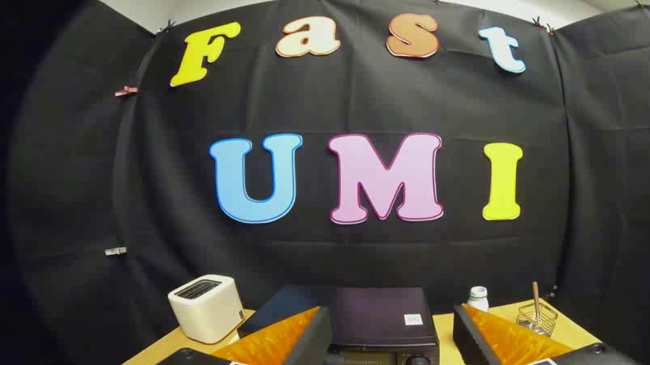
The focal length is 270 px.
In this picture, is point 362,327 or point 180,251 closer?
point 362,327

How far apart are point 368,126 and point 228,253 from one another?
2.233 feet

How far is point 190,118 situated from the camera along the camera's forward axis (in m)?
0.92

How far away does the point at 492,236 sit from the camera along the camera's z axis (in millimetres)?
756

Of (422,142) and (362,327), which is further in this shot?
(422,142)

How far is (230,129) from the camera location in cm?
89.7

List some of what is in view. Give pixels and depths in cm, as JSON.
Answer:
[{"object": "white pop-up toaster", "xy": [206, 308], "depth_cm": 55.5}, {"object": "wooden stick", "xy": [537, 314], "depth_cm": 40.1}, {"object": "black toaster oven", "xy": [382, 350], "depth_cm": 30.0}, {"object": "small white bottle", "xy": [478, 298], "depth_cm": 43.0}]

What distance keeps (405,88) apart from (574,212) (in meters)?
0.89

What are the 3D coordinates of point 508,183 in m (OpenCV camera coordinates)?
(0.630, -0.004, 0.766)

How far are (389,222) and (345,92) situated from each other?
0.52 m

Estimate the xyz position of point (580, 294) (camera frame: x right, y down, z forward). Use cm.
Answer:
(98.6, 52.3, 59.3)

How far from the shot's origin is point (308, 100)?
879 millimetres

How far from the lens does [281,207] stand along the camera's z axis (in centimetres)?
84.9

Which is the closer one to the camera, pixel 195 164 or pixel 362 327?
pixel 362 327

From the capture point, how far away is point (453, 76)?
2.749 feet

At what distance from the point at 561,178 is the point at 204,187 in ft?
4.45

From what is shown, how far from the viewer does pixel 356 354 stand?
31.1 centimetres

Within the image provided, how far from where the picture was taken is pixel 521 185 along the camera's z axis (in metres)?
0.76
